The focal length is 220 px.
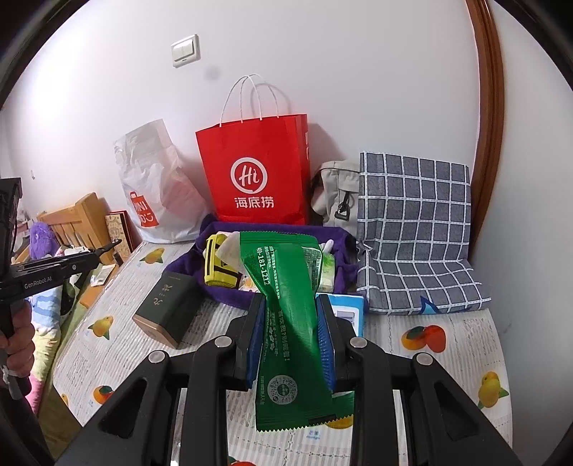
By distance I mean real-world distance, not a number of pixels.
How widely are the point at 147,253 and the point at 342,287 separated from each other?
0.512 metres

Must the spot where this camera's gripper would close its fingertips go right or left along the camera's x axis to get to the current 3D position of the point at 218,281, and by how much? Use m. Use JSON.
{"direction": "left", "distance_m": 0.130}

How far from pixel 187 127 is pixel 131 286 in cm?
45.5

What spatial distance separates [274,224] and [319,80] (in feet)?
1.200

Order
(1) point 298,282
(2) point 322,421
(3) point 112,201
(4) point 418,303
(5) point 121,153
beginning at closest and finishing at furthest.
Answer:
(2) point 322,421
(1) point 298,282
(4) point 418,303
(5) point 121,153
(3) point 112,201

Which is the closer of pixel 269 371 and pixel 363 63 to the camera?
pixel 269 371

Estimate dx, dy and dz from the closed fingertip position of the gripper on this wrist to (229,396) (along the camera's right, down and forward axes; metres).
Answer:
(-0.088, 0.175, 0.116)

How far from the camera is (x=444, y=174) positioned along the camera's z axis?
1.169 feet

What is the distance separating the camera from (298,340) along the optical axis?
9.9 centimetres

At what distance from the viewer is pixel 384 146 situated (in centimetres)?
47.7

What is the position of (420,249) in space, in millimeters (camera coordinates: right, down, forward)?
(266, 11, 400)

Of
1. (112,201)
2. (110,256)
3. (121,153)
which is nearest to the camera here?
(121,153)

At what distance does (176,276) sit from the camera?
0.359 meters

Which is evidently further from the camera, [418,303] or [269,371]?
[418,303]

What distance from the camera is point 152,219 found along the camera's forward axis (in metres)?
0.469

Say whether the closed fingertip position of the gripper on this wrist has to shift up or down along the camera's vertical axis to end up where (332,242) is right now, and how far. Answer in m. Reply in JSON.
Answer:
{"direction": "up", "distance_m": 0.038}

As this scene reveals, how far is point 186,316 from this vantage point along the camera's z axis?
333 mm

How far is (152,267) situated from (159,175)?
22.8 centimetres

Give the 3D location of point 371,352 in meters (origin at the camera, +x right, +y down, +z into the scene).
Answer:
(0.029, 0.039, 0.069)

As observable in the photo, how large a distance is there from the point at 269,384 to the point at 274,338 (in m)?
0.024

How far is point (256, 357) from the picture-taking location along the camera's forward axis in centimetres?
7.9

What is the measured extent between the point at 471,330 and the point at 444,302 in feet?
0.277

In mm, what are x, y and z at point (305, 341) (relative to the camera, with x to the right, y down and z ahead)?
(7, 46, 98)

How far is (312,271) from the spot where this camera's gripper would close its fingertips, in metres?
0.023

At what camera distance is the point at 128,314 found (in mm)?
361

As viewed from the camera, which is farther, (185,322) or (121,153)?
(121,153)

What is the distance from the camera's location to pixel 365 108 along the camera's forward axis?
1.414 ft
